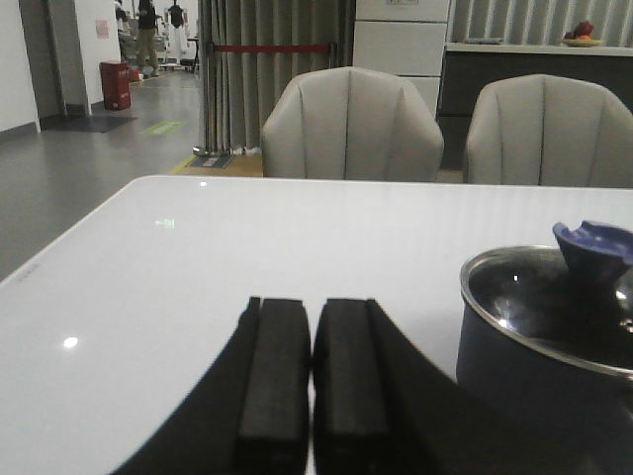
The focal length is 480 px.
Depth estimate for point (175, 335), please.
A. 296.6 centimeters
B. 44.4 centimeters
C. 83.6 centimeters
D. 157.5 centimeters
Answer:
B. 44.4 centimeters
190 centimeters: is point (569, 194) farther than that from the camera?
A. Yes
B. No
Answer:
B. No
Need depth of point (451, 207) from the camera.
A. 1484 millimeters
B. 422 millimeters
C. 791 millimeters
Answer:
C. 791 millimeters
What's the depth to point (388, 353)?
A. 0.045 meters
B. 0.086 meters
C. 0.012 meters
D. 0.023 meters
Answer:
B. 0.086 meters
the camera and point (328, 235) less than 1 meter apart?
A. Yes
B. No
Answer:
A. Yes
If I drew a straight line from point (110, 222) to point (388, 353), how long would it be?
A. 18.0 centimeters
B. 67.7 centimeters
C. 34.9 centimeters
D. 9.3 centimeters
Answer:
B. 67.7 centimeters
